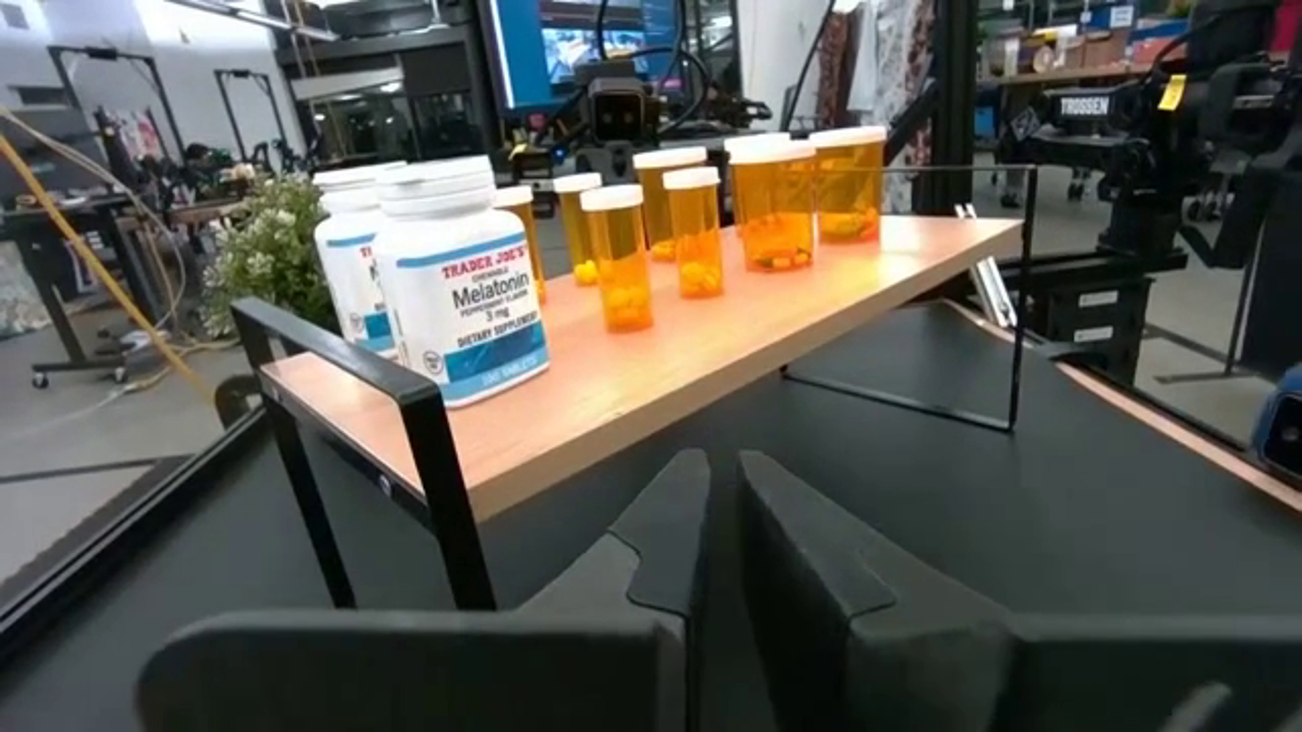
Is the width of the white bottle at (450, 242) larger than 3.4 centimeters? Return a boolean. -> True
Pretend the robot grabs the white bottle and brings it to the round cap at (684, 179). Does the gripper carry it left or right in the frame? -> Right
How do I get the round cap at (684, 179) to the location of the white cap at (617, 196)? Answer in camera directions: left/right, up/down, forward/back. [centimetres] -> 3.0 centimeters left, 1.7 centimeters down and 3.5 centimeters back
